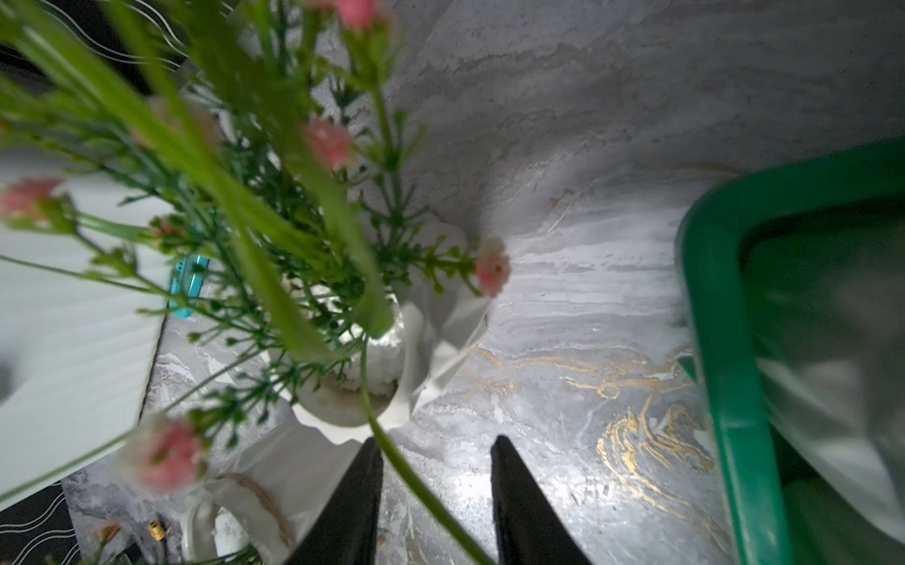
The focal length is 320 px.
Before grasping the bright-green plastic tray at (746, 464), does the gripper need to go left? Write 1 for yes and 0 for no. 0
